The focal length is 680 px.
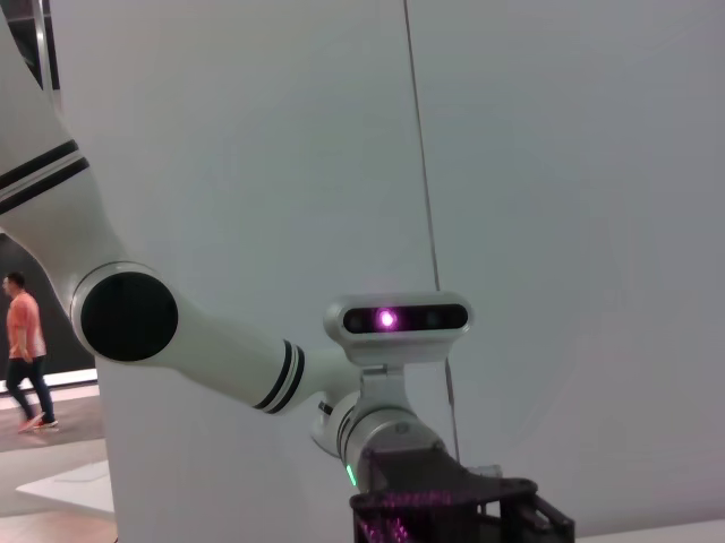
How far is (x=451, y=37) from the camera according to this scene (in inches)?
30.50

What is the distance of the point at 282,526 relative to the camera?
0.77 m

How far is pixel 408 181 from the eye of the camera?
0.77m

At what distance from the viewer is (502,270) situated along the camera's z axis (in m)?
0.78

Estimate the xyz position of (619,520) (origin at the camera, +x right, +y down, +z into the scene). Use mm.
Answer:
(278, 277, 773)

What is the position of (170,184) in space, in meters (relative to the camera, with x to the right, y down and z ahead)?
(-0.222, -0.099, 0.768)

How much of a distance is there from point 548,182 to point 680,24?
228 millimetres

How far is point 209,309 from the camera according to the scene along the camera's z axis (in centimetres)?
76.9

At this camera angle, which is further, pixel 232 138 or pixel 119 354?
pixel 232 138

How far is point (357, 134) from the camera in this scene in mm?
773

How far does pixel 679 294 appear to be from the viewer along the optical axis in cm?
77.5

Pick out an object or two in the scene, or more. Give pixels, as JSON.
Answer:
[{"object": "walking person", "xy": [24, 350]}]

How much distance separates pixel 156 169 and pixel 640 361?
58.2 cm

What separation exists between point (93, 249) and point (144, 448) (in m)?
0.39

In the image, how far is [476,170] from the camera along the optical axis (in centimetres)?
77.5

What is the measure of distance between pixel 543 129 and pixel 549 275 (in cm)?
16.5

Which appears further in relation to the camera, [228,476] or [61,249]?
[228,476]
